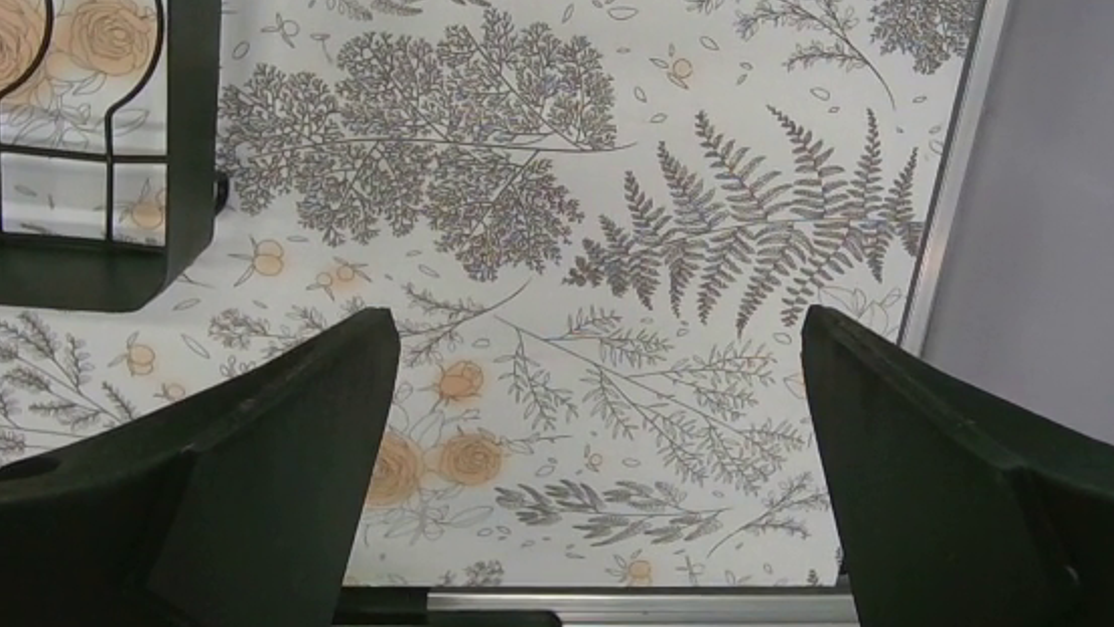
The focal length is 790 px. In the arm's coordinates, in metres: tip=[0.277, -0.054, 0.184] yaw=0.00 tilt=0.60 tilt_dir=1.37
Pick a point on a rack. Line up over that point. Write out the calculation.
Rack: at (11, 265)
Going straight down, the gripper lands at: (546, 150)
Gap right in the picture ≈ -0.181 m
Gap up in the picture ≈ -0.026 m
Picture right, in the arm's axes = (cos(yaw), sin(yaw)) = (cos(0.00), sin(0.00)) = (1.000, 0.000)
Picture up, in the arm's axes = (-sin(yaw), cos(yaw)) = (0.000, 1.000)
Move = gap right · picture right + gap up · picture up = -0.181 · (1.000, 0.000) + (-0.026) · (0.000, 1.000) = (-0.181, -0.026) m
Goal = tip + move = (0.277, -0.054) + (-0.181, -0.026) = (0.096, -0.080) m
Length of the move = √((-0.181)² + (-0.026)²) = 0.183 m
Lined up already (within 0.02 m)? 0.183 ≥ 0.02, so no
